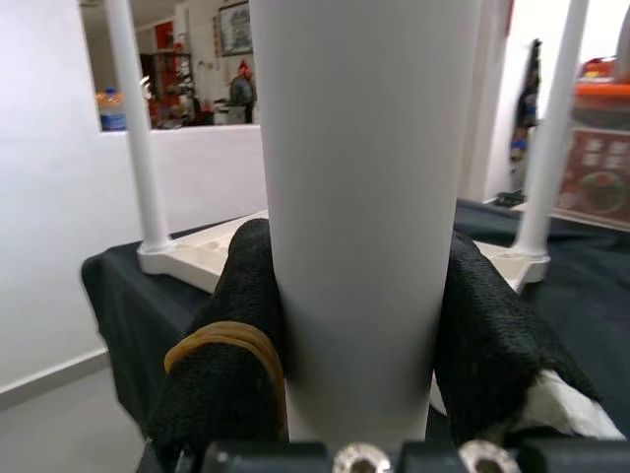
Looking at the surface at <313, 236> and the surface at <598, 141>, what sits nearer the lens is the surface at <313, 236>.
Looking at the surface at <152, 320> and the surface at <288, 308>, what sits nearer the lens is the surface at <288, 308>.
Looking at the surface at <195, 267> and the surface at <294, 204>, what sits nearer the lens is the surface at <294, 204>.
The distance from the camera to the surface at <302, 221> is six centimetres.
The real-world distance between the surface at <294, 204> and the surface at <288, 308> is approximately two centimetres.
